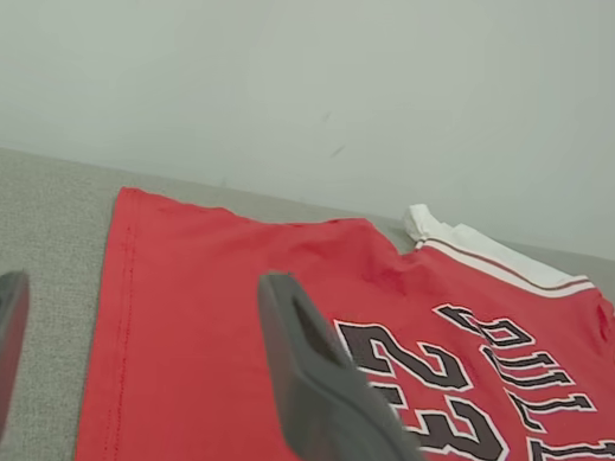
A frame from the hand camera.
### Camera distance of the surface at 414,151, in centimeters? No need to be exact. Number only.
73

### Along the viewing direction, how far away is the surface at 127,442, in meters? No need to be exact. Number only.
0.23

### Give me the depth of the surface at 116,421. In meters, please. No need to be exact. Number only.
0.24

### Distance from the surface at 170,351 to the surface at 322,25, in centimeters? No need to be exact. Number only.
43

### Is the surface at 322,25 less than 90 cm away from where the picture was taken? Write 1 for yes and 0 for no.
1

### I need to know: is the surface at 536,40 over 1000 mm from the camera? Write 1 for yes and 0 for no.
0

